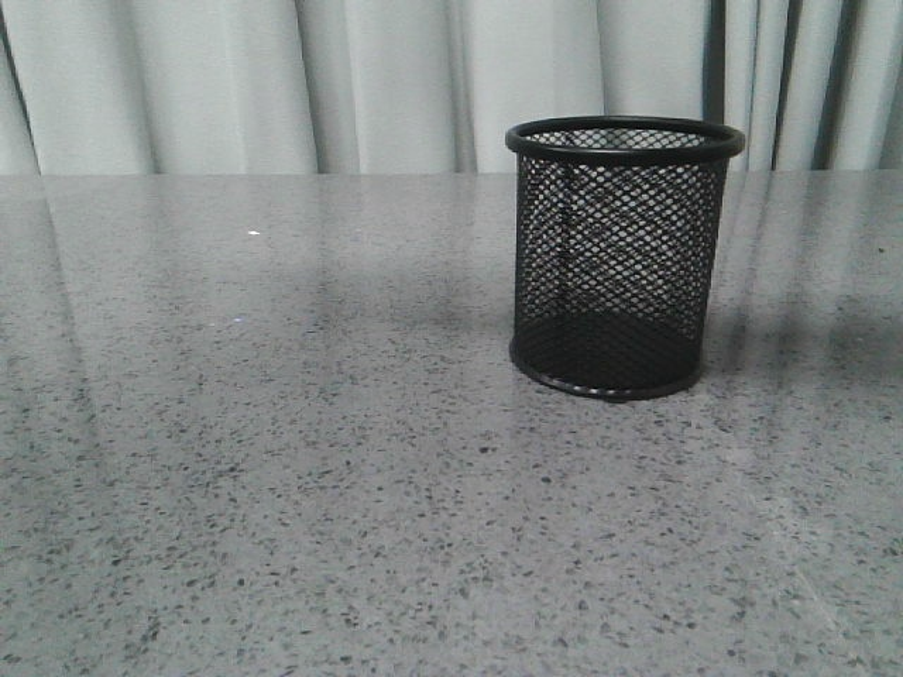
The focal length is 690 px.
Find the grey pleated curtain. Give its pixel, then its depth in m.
(89, 88), 0.637 m
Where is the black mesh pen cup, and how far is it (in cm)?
(620, 216), 24.3 cm
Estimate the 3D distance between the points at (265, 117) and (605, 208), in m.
0.493
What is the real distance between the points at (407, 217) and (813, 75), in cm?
41.2
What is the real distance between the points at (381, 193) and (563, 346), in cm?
44.8
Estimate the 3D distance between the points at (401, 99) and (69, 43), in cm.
30.0
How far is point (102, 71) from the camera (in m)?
0.633
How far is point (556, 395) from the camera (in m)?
0.274
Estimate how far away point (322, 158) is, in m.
0.711
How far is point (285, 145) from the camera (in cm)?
66.1
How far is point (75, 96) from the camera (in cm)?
64.2
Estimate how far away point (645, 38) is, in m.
0.666
